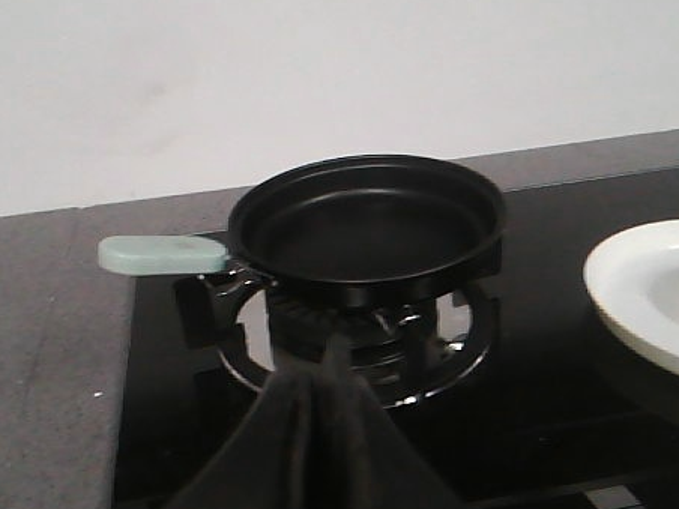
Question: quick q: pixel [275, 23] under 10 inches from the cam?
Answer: No

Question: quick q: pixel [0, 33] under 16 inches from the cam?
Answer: No

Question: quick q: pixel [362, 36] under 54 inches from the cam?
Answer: Yes

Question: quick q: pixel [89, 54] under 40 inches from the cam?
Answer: Yes

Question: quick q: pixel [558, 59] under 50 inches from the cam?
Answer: Yes

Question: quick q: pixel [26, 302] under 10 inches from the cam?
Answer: No

